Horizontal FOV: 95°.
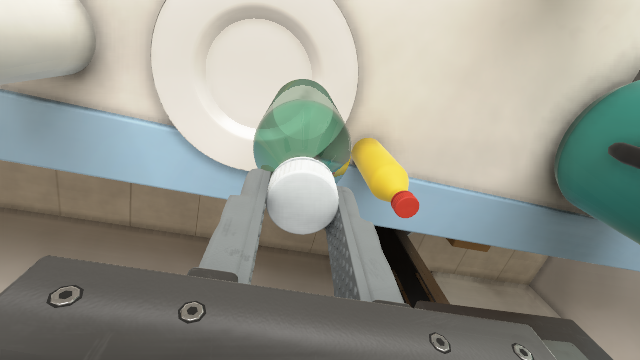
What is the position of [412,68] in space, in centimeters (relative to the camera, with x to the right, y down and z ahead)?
(11.9, -14.4, 38.1)

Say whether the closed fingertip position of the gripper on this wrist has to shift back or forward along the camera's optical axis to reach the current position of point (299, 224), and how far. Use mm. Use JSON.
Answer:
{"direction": "back", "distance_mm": 20}

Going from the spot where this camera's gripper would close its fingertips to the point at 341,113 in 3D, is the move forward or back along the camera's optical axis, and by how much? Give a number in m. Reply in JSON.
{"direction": "forward", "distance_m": 0.226}

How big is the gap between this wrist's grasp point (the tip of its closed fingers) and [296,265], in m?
1.405

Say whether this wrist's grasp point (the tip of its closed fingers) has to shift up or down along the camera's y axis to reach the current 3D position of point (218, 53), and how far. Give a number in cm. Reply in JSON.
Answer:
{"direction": "up", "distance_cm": 15.6}

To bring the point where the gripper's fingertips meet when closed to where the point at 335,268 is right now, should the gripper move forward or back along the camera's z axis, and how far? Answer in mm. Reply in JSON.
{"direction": "back", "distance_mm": 38}

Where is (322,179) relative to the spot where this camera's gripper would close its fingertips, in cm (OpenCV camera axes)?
(1.2, -0.8, -2.9)

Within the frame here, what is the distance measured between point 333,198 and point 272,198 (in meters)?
0.026

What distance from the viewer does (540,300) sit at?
177.4 cm

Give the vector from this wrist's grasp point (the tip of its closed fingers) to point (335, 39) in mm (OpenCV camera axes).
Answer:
(29, -170, 190)

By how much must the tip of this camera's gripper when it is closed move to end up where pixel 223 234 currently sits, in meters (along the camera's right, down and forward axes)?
(-0.020, 0.010, -0.059)

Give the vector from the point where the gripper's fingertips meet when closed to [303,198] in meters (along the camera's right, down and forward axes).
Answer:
(0.004, 0.000, -0.025)

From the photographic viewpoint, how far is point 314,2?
324mm

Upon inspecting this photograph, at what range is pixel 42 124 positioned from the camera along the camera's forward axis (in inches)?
13.95

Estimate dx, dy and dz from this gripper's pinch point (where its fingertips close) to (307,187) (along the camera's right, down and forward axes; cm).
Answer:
(0.6, -0.4, -2.7)

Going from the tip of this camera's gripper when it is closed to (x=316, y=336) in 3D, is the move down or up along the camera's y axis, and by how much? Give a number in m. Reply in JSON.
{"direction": "down", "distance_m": 0.022}

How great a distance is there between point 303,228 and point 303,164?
2.9cm

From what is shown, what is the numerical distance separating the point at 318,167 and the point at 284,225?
30 mm

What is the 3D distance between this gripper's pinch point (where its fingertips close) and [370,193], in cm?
30.2

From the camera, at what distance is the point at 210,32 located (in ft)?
1.088
